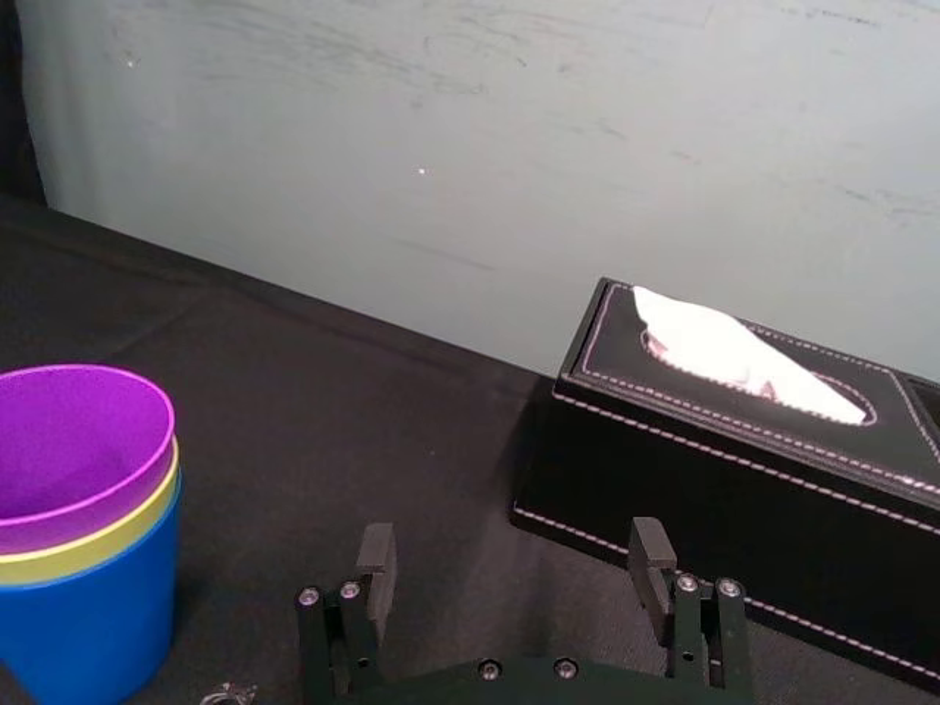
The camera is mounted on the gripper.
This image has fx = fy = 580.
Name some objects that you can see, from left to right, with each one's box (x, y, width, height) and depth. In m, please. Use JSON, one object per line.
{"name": "purple cup", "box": [0, 364, 175, 190], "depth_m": 0.193}
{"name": "blue cup", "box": [0, 479, 182, 226], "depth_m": 0.166}
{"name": "yellow cup", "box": [0, 438, 179, 148], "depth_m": 0.142}
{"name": "black leather tissue box", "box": [511, 281, 429, 411], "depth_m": 0.238}
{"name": "white tissue", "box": [633, 286, 232, 138], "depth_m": 0.279}

